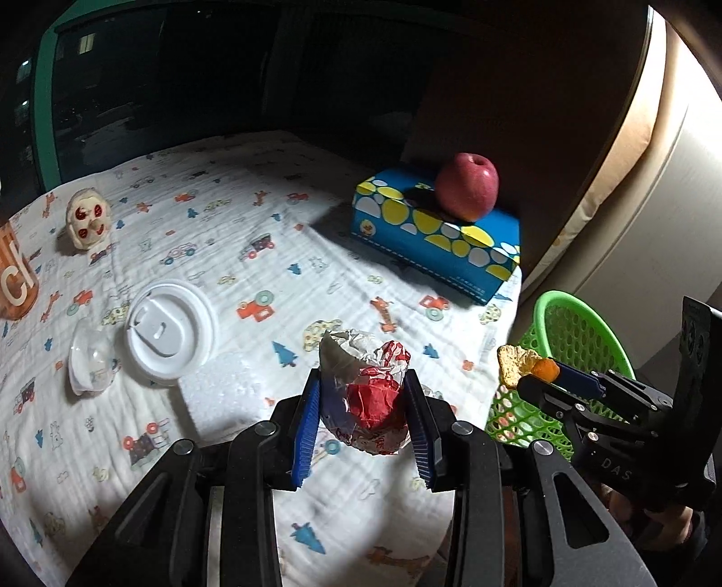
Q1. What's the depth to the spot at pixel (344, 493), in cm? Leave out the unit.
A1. 17.8

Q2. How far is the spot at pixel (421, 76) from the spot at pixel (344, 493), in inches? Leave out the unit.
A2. 27.7

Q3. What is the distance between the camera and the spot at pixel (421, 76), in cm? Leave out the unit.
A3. 43.2

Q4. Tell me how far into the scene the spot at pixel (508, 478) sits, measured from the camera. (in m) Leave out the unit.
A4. 0.059

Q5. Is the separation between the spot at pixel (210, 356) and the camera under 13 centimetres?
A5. no

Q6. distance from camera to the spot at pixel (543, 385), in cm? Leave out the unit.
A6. 14.4

